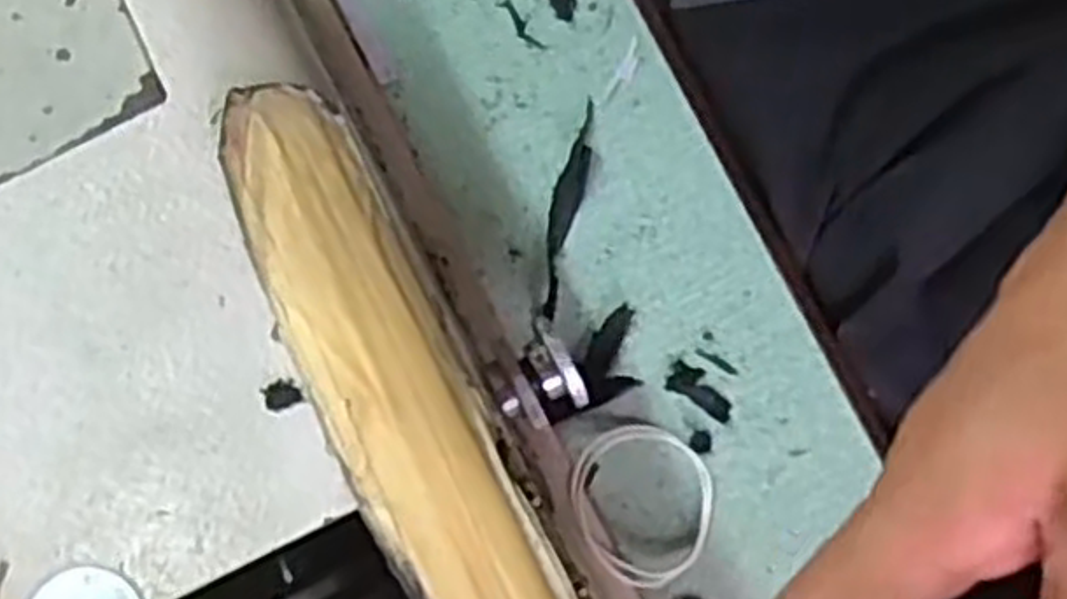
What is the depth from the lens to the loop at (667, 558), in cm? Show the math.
Opposite edges: (643, 423), (643, 594)
True size across the line of sight ≈ 6.5 cm
Size in pixels = 594 − 423 = 171 px
Focal length ≈ 1130 px
Depth = focal length × true size / size in pixels = 1130 × 6.5 / 171 = 43.0 cm
